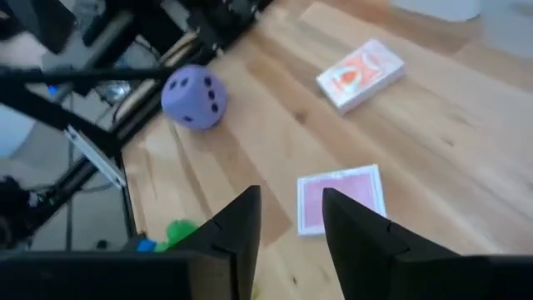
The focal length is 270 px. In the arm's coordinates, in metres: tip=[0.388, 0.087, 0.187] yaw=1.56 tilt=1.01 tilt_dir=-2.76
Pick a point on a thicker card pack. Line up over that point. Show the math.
Thicker card pack: at (360, 73)
Where the gripper would land: (386, 264)
Offset right in the image ≈ 0.020 m (measured in the arm's xy plane; from this camera angle, the point appears left of the landing spot)
Offset up in the image ≈ 0.222 m
Image right, in the arm's axes = (cos(yaw), sin(yaw)) = (cos(1.56), sin(1.56)) = (0.011, 1.000)
Image up, in the arm's axes = (-sin(yaw), cos(yaw)) = (-1.000, 0.011)
Move = offset right · image right + offset up · image up = 0.020 · (0.011, 1.000) + 0.222 · (-1.000, 0.011) = (-0.222, 0.022) m
New position = tip + move = (0.388, 0.087) + (-0.222, 0.022) = (0.166, 0.109) m
Distance to move = √((-0.222)² + 0.022²) = 0.223 m
Lined up to begin with (within 0.02 m)? 0.223 ≥ 0.02, so no
